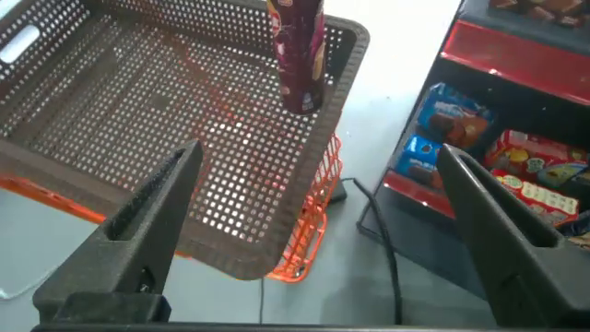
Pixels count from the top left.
Looking at the point at (112, 274) and the point at (536, 145), the one further back is the point at (536, 145).
Looking at the point at (102, 306) and the point at (117, 237), the one further back is the point at (117, 237).
Looking at the point at (571, 208) and the point at (133, 280), the one further back is the point at (571, 208).
The real-world distance between the point at (112, 274) and the point at (536, 145) is approximately 72.2cm.
Measured point to point, the point at (571, 208) and the point at (133, 280) are 67.0cm apart.
